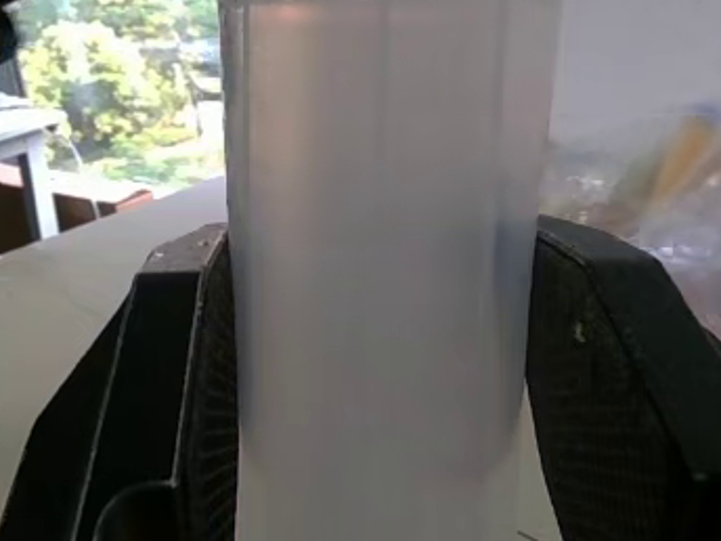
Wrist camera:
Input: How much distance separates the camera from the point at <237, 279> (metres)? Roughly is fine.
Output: Maybe 0.09 meters.
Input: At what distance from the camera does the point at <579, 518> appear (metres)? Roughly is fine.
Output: The depth is 0.08 meters.
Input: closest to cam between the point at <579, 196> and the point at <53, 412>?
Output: The point at <53, 412> is the nearer one.
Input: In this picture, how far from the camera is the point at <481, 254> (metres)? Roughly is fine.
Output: 0.09 meters or so.
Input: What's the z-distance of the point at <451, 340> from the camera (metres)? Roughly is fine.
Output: Depth: 0.09 meters.
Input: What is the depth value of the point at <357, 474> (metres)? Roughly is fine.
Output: 0.09 meters, roughly.
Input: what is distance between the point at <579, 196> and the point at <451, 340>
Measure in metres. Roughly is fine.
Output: My estimate is 0.35 meters.
